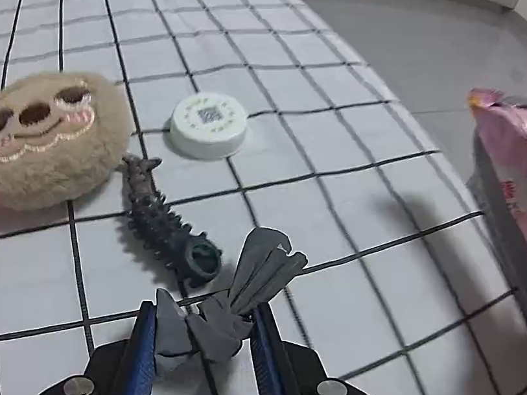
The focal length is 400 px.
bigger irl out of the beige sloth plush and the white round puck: the beige sloth plush
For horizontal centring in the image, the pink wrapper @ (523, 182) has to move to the left.
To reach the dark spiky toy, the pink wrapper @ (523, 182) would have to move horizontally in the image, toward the left.
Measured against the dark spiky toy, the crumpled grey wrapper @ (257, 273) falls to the right in the image.
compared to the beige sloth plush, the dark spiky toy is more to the right in this shot.
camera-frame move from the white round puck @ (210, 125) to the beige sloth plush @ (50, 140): 0.061 meters to the left, 0.015 meters down and 0.049 meters back
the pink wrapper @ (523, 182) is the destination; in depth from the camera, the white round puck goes closer
